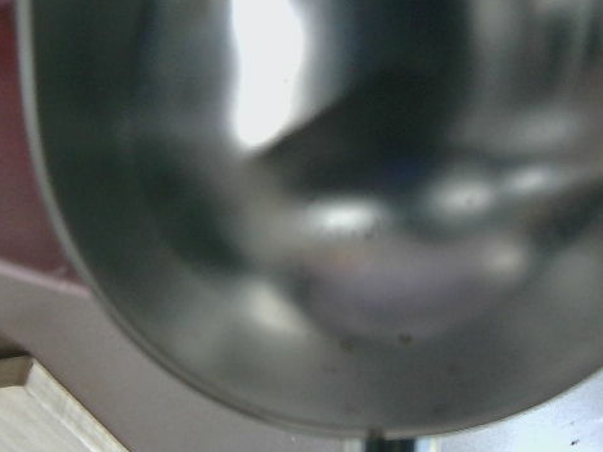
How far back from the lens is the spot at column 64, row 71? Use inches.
Looks like 3.1 in.
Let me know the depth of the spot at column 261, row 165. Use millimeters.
I'd say 87 mm.
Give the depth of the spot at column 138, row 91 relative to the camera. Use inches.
Its depth is about 3.3 in.
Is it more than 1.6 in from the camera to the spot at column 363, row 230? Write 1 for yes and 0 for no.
1
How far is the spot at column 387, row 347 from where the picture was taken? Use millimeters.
That's 87 mm.
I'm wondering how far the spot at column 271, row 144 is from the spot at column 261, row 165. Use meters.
Approximately 0.003 m.
